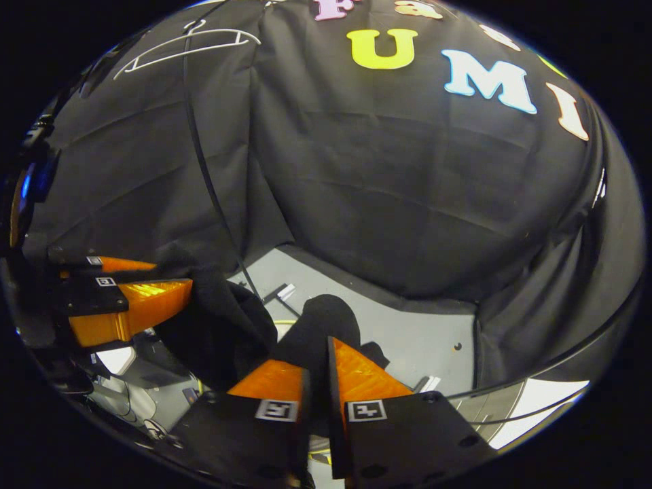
In terms of distance from the camera, does the surface at (305,276) exceed the surface at (464,253)? Yes.
I'm wondering how far the surface at (445,177) is from the surface at (265,279). Tell me briefly. Roughly 37.5 inches.
Please give distance of the surface at (369,319) from the surface at (464,253). Tell me briefly. 21.0 inches or so.
How far is the surface at (445,177) from me, looking through this camera? Answer in a sentence. It's about 24.9 inches away.
